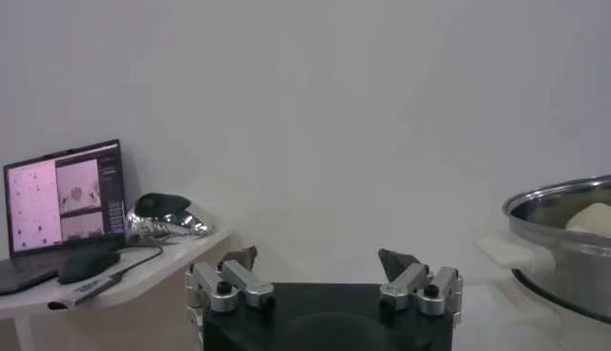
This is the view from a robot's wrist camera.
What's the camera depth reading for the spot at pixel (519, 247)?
0.315 m
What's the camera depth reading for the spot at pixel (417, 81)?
0.651 m
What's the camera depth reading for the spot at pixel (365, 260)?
0.702 m
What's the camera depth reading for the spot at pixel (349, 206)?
0.699 m
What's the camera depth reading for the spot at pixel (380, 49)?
0.660 m
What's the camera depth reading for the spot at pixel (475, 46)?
0.622 m
